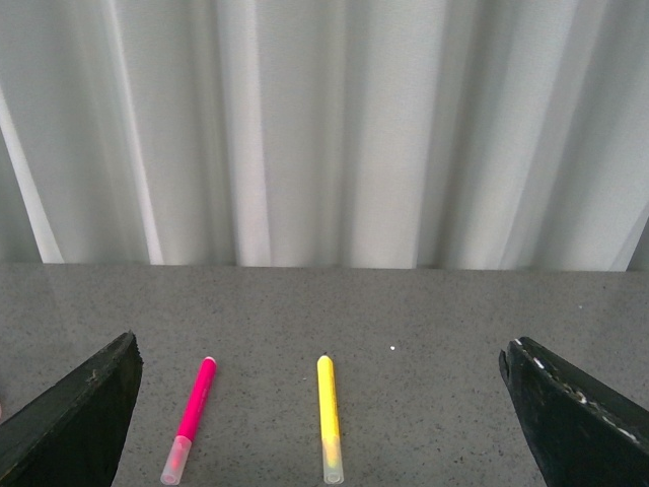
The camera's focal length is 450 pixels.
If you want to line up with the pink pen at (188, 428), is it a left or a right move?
I'm going with left.
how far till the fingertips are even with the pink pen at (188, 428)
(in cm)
Around 18.2 cm forward.
